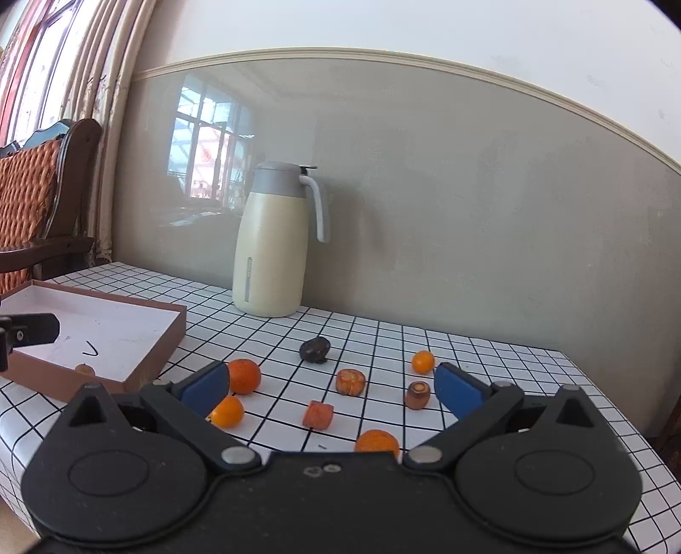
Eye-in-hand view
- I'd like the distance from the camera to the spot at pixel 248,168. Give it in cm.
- 64.5 centimetres
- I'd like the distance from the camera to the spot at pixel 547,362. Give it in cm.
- 50.5 centimetres
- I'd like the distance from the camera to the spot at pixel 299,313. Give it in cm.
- 60.2 centimetres
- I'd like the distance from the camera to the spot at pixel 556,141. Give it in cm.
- 50.2 centimetres
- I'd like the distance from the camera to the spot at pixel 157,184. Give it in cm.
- 69.6 centimetres
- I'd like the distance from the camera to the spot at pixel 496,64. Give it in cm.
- 50.4 centimetres
